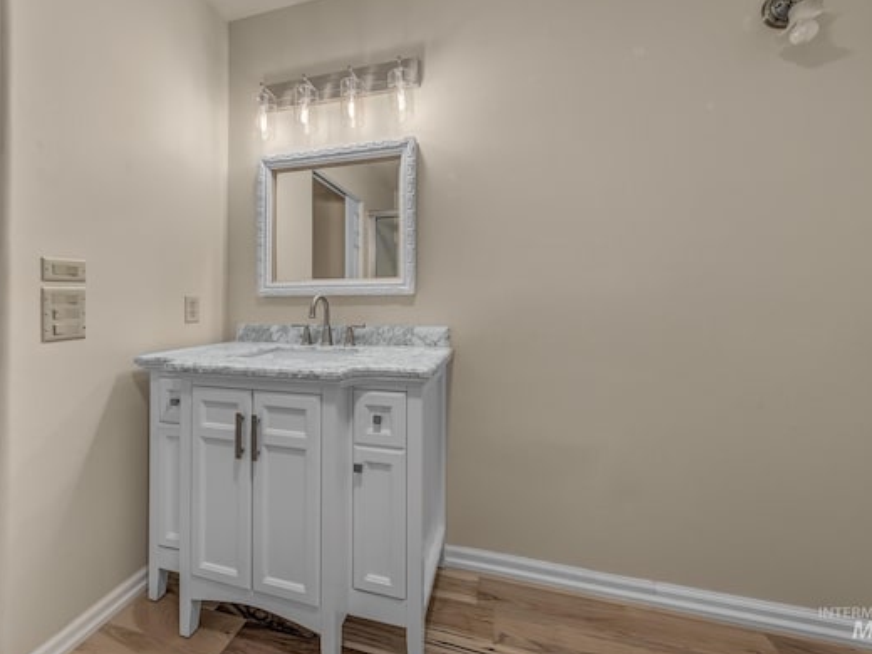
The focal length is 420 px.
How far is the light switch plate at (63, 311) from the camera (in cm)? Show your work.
Endpoints: (63, 287), (63, 341)
Real span ~ 16.5 cm
Span in the image = 341 - 287 = 54 px
Distance = focal length * real span / span in the image = 420 * 16.5 / 54 = 128.3 cm
